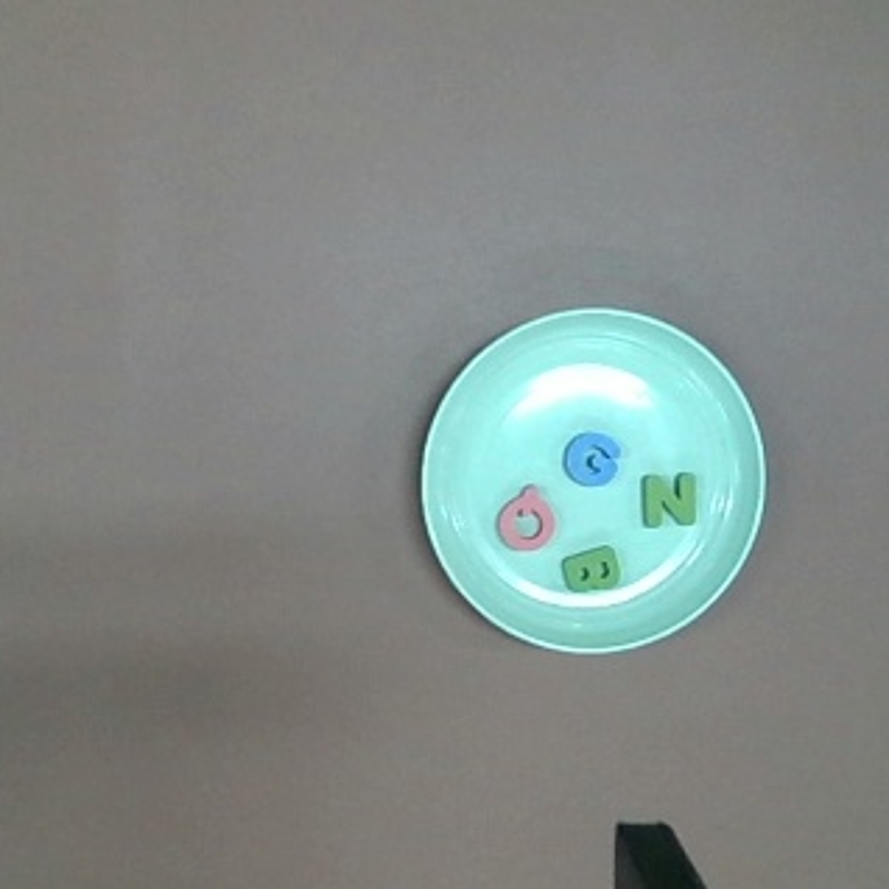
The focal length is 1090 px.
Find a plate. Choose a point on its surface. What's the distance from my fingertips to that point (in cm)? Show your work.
Where the fingertips would meet: pixel (296, 845), depth ≈ 16.4 cm
Plate: pixel (594, 459), depth ≈ 63.4 cm
Ahead = object depth − fingertip depth = 63.4 − 16.4 = 47.0 cm
Right of the fingertips ≈ 14.3 cm
Down from the fingertips ≈ -5.5 cm
Distance = √(ahead² + right² + down²) = √(47.0² + 14.3² + (-5.5)²) = 49.4 cm
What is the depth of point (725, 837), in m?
0.655
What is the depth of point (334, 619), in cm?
64.3
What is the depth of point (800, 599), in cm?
64.7
